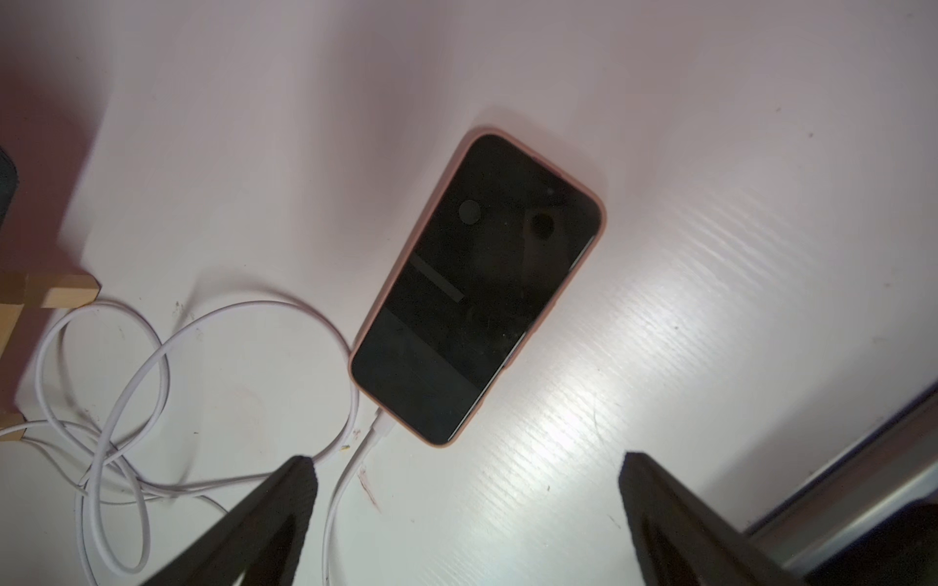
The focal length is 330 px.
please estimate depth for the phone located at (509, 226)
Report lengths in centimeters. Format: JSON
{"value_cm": 16.0}
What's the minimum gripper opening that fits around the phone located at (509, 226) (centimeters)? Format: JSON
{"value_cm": 7.6}
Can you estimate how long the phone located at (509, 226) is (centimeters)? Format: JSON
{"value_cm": 15.0}
